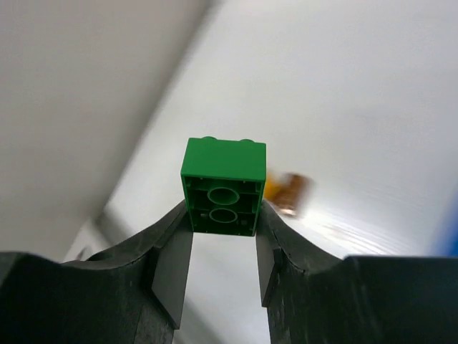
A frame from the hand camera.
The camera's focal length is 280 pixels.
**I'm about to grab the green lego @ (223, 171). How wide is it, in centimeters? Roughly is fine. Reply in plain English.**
Maybe 3 centimetres.

